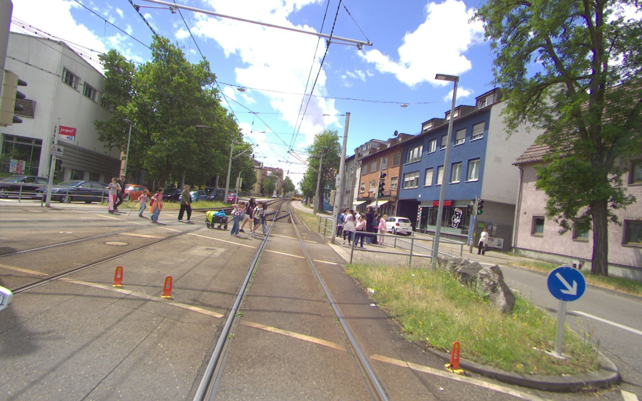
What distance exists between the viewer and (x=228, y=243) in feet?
34.5

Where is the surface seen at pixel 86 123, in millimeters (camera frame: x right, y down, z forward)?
(-25048, -8789, 35060)

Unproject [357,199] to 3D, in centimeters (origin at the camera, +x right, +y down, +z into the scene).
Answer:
(572, -150, 5330)

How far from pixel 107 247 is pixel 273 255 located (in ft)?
13.4

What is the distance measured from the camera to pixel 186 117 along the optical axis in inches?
1487

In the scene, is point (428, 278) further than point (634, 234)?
No

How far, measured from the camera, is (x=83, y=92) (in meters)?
34.0

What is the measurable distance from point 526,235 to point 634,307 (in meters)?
12.1

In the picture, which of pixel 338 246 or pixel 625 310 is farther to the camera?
pixel 338 246

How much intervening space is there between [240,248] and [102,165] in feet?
124

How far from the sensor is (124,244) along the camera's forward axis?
840cm

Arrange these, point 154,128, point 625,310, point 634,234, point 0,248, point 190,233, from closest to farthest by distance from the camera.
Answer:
point 0,248, point 625,310, point 190,233, point 634,234, point 154,128

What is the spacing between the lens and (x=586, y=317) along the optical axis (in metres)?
6.55

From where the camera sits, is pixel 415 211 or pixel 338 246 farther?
pixel 415 211

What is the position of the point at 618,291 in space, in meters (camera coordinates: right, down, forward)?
(9.45, 2.53, 10.54)

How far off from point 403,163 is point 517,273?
26.6 meters

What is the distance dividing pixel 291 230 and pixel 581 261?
48.6ft

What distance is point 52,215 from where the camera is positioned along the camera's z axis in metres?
12.4

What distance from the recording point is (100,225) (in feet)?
37.1

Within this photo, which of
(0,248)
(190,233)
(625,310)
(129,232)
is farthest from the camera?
(190,233)

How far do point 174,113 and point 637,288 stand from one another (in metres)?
40.4

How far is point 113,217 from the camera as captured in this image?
14022 millimetres

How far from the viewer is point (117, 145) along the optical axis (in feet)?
140
